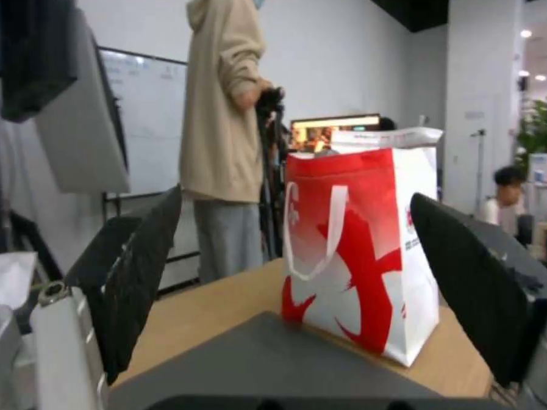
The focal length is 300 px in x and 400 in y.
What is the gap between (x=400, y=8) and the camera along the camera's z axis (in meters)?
5.88

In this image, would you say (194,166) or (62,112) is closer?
(194,166)

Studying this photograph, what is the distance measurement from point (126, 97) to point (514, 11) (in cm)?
602.9

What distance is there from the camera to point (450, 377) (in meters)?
0.49

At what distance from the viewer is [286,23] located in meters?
3.98

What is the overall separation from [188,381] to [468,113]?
636.9 cm

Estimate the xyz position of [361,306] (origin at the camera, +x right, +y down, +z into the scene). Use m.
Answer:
(0.157, 0.135, 0.525)

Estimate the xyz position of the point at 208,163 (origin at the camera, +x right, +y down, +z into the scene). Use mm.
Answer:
(-262, -127, 1195)

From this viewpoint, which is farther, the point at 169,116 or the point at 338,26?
the point at 338,26

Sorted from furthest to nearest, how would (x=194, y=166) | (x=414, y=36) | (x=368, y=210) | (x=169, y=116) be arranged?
(x=414, y=36), (x=169, y=116), (x=194, y=166), (x=368, y=210)

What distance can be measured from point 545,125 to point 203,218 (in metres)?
5.91

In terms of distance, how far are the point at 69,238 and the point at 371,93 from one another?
491.9 cm

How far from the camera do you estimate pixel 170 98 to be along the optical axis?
2884 mm

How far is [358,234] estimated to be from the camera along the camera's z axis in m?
0.51

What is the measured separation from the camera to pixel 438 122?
5.96 m

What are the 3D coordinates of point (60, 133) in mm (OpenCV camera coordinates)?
(-1145, -289, 1568)

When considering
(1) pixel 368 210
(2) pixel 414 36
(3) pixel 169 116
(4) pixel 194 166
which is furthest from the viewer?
(2) pixel 414 36

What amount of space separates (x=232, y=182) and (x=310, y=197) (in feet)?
2.20

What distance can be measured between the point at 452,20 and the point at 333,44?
2589mm

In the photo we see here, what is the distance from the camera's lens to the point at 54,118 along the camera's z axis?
1532mm

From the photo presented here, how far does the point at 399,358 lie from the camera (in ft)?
1.67

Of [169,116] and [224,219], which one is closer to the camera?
[224,219]

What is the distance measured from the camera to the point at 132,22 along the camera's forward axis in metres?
2.77
